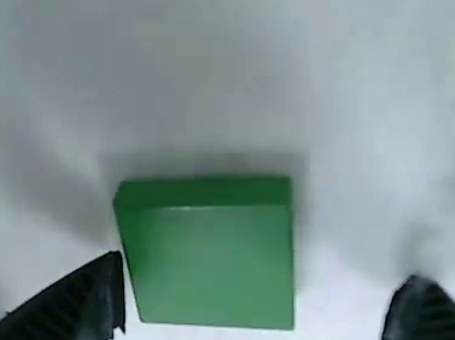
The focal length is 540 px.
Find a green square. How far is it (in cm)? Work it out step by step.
Location: (209, 251)
Edge pixels: (124, 252), (293, 252)
Apparent size = 293 - 124 = 169 px
Real size: about 3.5 cm
Distance from the camera = focal length * real size / apparent size = 540 * 3.5 / 169 = 11.2 cm
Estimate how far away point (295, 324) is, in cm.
12.1
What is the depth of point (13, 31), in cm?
10.3
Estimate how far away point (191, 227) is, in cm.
11.1
